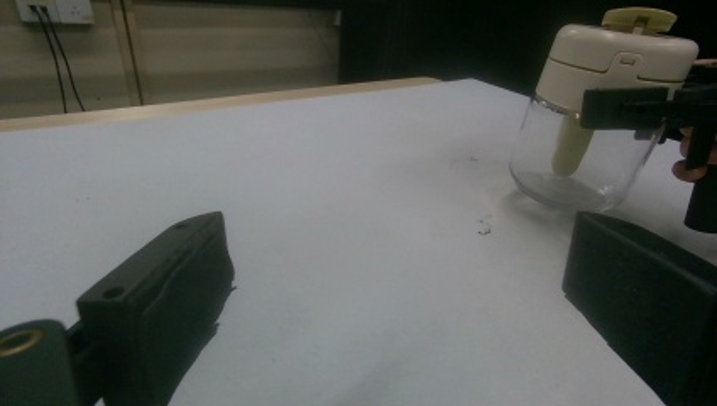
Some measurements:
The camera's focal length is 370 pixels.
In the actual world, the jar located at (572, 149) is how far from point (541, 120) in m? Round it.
0.03 metres
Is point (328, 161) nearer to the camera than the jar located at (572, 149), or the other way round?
the jar located at (572, 149)
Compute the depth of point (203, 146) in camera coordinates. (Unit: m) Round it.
0.32 metres
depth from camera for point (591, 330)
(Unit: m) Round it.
0.20 metres
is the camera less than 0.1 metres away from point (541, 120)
no
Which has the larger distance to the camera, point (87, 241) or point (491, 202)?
point (491, 202)
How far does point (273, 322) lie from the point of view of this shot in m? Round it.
0.18 metres
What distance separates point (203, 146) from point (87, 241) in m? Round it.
0.14 metres
